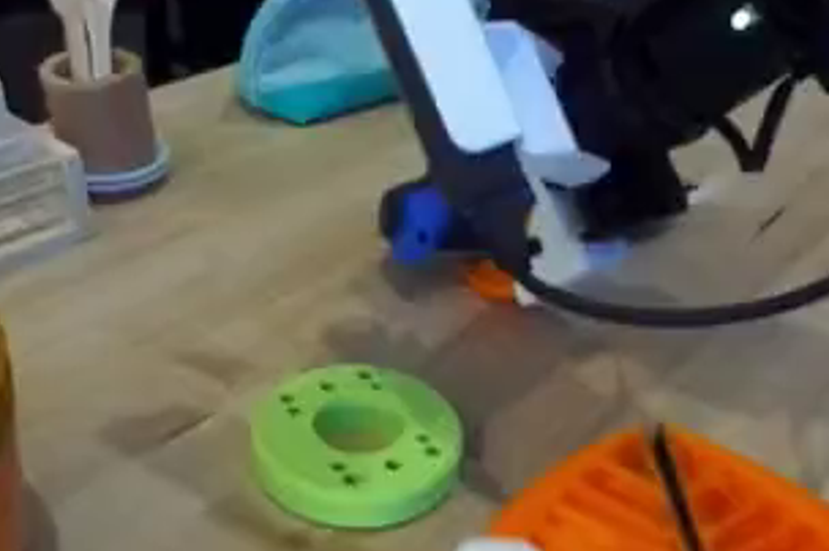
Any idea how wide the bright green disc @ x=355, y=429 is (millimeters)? Roughly 84 millimeters
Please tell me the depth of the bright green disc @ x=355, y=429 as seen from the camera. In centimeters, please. Roughly 43.1 centimeters
